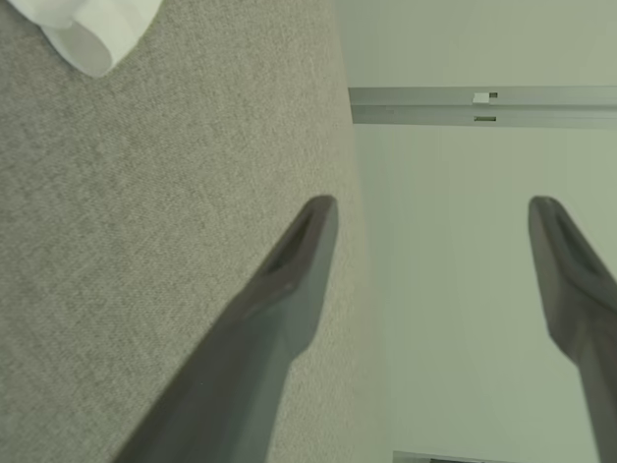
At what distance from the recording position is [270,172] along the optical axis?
27.4 centimetres

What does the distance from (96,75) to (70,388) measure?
95 millimetres

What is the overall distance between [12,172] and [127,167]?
1.57 inches

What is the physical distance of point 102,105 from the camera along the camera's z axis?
16.7 centimetres

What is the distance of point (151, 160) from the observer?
0.621ft

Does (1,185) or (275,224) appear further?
(275,224)

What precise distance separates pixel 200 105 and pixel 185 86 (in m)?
0.012

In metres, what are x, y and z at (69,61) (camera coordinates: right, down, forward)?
(-0.068, -0.049, 0.151)

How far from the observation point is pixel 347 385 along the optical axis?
0.437m

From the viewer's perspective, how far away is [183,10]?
0.196 metres

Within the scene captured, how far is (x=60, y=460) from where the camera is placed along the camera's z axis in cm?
16.6

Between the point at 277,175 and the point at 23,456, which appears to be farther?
the point at 277,175

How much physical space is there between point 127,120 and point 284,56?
0.134 m

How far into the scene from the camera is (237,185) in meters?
0.243

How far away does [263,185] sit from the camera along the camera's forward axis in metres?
0.268

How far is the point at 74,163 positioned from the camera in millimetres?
159

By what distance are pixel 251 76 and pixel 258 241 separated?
0.280ft

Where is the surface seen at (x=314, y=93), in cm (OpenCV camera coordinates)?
(0.4, -9.5, 33.1)

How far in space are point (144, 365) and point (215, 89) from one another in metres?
0.115

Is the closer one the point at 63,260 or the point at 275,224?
the point at 63,260

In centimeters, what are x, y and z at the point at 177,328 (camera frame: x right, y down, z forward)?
(-5.0, 3.8, 21.0)
